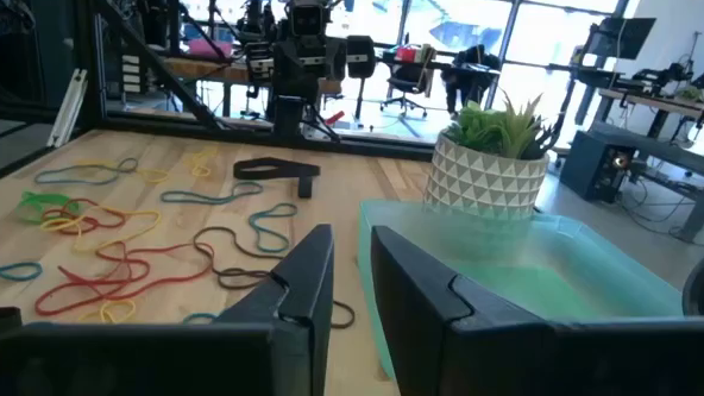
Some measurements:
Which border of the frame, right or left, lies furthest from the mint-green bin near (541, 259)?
left

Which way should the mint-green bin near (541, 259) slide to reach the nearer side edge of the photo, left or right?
right

